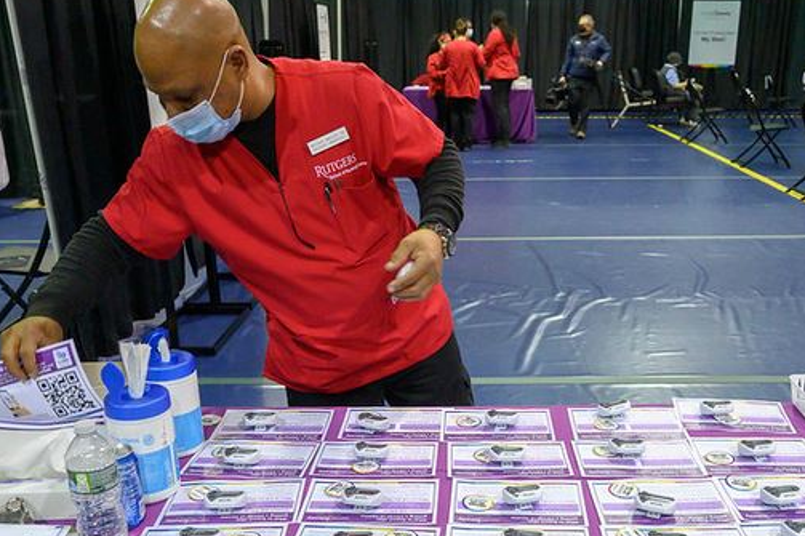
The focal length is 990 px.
depth from camera for the blue face mask at x=207, y=117
[feet] Tell me briefly.
Maybe 5.4 ft.
Camera distance of the plastic water bottle at x=96, y=487, in feet? Tell me briefly.
I'd say 4.5 ft.
What's the camera's distance to the person wearing face mask at x=280, y=210, in feet? Tell me briefly.
5.8 ft, roughly.
So is the surface at x=364, y=269 further from the camera than 3.6 ft, would you say? Write 1 for yes and 0 for no.
1
Give me the direct distance from the person wearing face mask at x=280, y=210 to the plastic water bottle at x=96, y=487. [feet] Tell me briefly.
Straight line: 2.1 ft.
How long would a straight line from the blue face mask at x=207, y=117 to the surface at x=119, y=416 be, in feet? Tell me briefly.
~1.7 ft
What depth would a depth sensor at the camera report for the surface at x=436, y=364, in feet? Tell me briefly.
6.5 ft from the camera.
